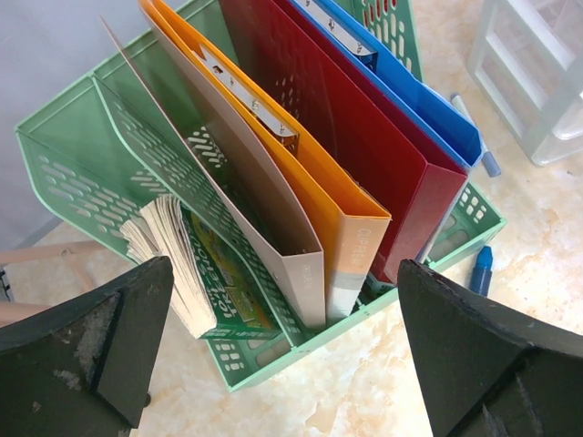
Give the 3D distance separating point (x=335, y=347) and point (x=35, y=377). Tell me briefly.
Estimated: 17 inches.

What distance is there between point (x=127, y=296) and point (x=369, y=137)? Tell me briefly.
~6 inches

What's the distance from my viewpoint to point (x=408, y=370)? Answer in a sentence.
It's about 18 inches away.

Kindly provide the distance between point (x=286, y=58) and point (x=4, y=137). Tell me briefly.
17 inches

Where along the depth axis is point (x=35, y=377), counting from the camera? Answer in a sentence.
Its depth is about 3 inches.

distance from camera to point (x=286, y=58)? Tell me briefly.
Roughly 11 inches.

